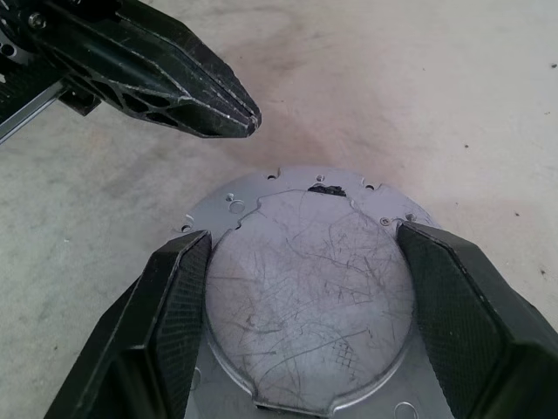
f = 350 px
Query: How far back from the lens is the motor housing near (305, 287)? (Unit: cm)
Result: 9.4 cm, roughly.
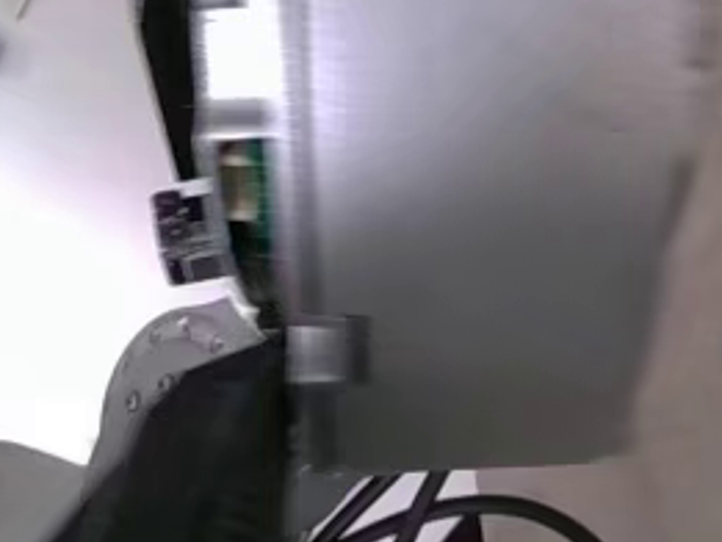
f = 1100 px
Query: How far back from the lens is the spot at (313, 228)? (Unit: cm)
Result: 8.5 cm, roughly.
